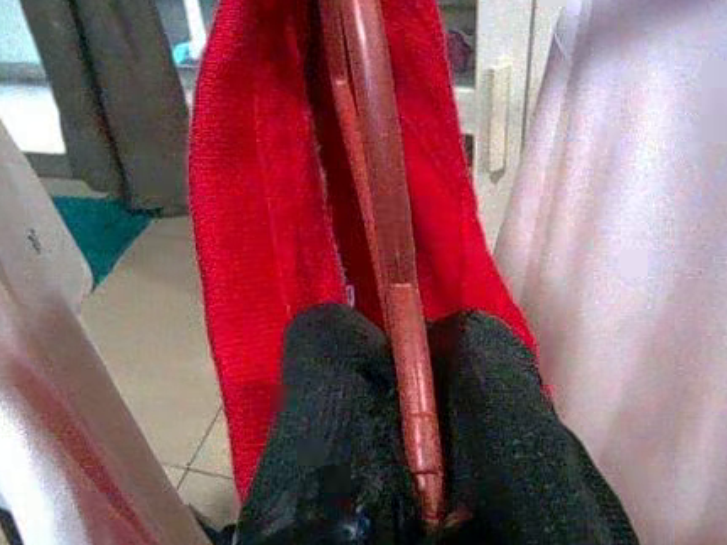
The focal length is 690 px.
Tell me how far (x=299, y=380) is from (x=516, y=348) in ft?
0.086

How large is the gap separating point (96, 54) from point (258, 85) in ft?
4.249

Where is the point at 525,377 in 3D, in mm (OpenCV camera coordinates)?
(18, 11, 75)

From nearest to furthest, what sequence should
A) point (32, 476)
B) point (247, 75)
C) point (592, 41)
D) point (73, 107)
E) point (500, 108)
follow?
point (247, 75) → point (32, 476) → point (592, 41) → point (500, 108) → point (73, 107)

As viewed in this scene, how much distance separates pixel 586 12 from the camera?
28.8 cm

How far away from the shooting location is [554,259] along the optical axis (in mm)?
351

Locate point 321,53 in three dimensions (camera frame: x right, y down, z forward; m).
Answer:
(-0.008, -0.042, 0.130)

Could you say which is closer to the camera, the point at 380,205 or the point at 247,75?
the point at 380,205

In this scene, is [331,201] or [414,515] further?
[331,201]

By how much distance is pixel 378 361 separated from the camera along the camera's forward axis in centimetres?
7.8

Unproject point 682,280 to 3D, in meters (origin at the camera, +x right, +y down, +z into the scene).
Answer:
(0.143, 0.004, 0.307)

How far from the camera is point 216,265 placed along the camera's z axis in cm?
12.4

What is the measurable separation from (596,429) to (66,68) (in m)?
1.250

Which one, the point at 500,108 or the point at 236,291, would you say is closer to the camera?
the point at 236,291

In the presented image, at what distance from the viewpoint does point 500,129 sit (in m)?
0.852

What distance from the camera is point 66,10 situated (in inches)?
48.36

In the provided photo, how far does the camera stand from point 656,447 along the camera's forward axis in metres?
0.344

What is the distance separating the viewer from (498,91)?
2.689 ft

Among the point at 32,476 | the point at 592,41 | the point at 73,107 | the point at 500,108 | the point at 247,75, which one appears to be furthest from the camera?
the point at 73,107

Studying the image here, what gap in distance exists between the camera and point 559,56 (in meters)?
0.308

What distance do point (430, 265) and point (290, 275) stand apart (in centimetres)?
3.1

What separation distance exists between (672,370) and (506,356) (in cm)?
28.7

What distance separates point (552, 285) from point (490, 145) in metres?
0.540
